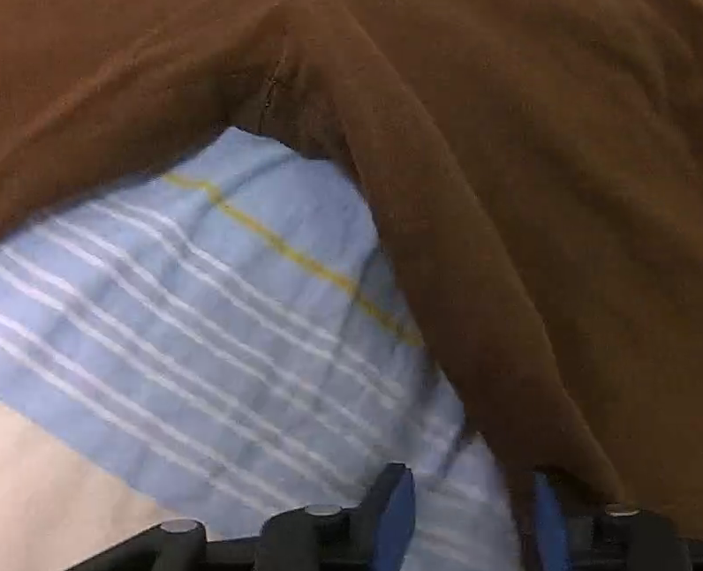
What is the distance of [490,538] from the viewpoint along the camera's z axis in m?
0.14

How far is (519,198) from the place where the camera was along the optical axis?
15.9 cm

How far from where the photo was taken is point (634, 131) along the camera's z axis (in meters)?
0.18

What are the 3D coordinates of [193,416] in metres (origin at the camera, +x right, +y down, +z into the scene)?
(-0.032, 0.026, 0.127)

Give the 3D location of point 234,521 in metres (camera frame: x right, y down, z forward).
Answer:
(-0.025, 0.046, 0.123)

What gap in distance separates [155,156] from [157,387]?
0.05 m

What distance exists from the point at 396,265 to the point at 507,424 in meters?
0.05

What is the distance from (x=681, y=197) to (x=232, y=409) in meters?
0.14

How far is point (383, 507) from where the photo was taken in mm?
103

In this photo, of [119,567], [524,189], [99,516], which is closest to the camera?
[119,567]

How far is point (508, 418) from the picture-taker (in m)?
0.15

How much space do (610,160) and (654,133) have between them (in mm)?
26

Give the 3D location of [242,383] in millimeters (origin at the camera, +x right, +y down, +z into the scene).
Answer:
(-23, 20, 134)

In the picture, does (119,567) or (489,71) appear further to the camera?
(489,71)

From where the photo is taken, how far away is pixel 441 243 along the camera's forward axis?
15.1 cm

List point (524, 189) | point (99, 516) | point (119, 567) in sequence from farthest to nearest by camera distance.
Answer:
point (524, 189), point (99, 516), point (119, 567)

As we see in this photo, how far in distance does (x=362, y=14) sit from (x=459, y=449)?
0.11m

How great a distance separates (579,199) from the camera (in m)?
0.16

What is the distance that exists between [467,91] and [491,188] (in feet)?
0.09

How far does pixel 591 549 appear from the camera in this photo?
0.266 ft

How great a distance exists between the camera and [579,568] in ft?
0.26

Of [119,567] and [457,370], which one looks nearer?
[119,567]
